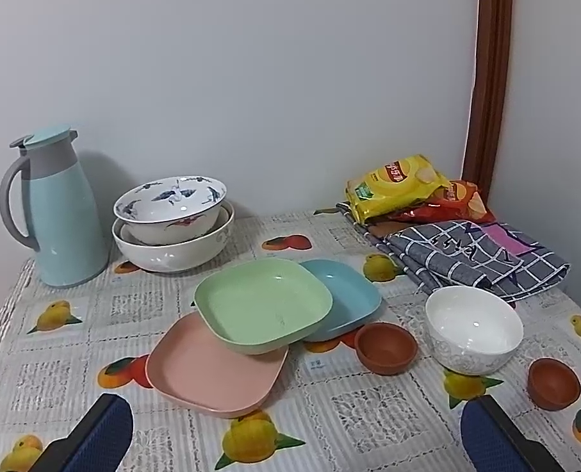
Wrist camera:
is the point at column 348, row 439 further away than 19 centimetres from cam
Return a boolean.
True

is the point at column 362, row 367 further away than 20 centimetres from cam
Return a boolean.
True

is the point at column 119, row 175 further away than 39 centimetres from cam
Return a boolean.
True

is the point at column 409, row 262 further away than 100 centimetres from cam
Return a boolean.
False

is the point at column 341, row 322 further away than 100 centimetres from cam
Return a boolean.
False

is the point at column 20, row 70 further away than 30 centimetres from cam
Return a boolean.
True

